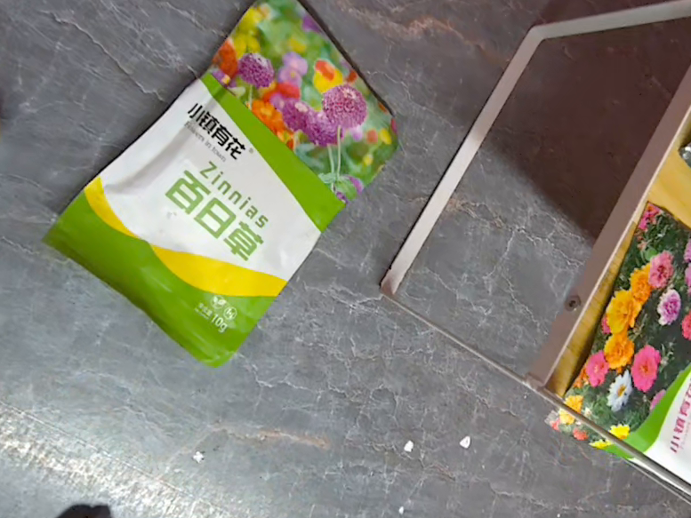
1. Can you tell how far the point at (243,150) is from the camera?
around 0.333 m
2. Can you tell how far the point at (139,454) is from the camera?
around 0.361 m
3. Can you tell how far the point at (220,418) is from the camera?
around 0.374 m
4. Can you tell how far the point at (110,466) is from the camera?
around 0.356 m
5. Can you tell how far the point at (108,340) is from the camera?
around 0.341 m
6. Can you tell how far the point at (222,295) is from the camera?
around 0.353 m
